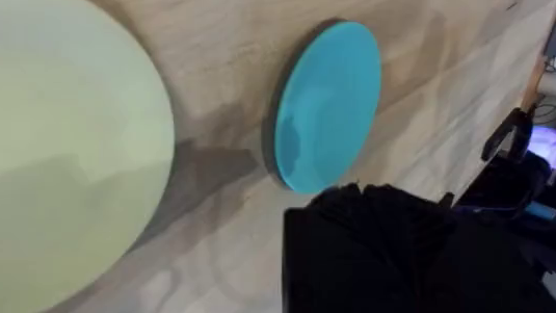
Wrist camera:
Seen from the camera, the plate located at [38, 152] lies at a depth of 12.7 centimetres.
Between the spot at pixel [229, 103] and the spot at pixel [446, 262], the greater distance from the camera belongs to the spot at pixel [229, 103].
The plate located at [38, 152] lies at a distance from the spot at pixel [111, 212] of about 3.8 centimetres.
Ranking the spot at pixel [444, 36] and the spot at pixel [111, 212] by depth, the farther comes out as the spot at pixel [444, 36].
